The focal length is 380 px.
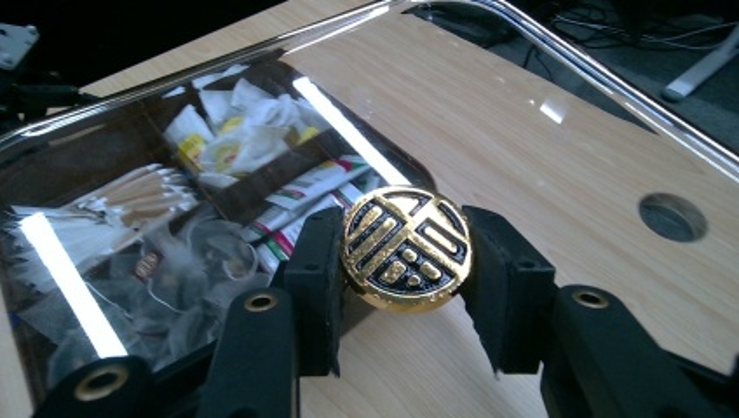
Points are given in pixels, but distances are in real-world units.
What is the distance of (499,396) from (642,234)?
180 millimetres

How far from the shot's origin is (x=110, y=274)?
0.238m

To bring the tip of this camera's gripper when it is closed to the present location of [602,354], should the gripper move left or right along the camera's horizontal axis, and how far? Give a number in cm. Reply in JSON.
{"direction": "right", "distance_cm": 2.5}

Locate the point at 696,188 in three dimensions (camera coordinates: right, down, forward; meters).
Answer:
(0.285, -0.018, 0.325)

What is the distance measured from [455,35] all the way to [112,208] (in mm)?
426

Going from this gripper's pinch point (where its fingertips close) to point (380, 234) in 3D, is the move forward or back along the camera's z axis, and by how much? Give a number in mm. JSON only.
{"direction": "back", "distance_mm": 18}

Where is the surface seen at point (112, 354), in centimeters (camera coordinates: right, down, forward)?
(-14.1, 8.0, 20.7)

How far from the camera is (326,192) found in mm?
270

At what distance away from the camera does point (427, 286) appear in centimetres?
8.7

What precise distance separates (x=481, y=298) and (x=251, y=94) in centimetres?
33.4

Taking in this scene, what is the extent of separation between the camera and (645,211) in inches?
12.34

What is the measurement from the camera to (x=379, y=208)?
0.099 m

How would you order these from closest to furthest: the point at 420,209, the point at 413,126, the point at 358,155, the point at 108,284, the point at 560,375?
1. the point at 560,375
2. the point at 420,209
3. the point at 108,284
4. the point at 358,155
5. the point at 413,126

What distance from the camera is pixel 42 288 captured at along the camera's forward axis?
0.760 feet

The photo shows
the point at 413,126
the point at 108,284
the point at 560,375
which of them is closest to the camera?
the point at 560,375

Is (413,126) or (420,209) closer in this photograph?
(420,209)

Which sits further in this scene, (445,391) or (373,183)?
(373,183)

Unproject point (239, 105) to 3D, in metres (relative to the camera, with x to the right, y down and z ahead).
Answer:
(-0.119, -0.097, 0.349)

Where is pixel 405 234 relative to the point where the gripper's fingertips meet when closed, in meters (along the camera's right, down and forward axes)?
(0.000, -0.002, -0.018)

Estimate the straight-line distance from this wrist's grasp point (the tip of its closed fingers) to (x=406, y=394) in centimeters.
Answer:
16.8

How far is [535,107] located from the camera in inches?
15.54

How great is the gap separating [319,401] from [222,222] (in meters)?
0.134

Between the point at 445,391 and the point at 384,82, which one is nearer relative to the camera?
the point at 445,391

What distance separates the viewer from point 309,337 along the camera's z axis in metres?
0.074

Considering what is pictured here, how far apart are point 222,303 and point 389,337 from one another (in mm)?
113

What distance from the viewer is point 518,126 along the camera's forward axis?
38.0 cm

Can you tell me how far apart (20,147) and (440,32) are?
1.485 ft
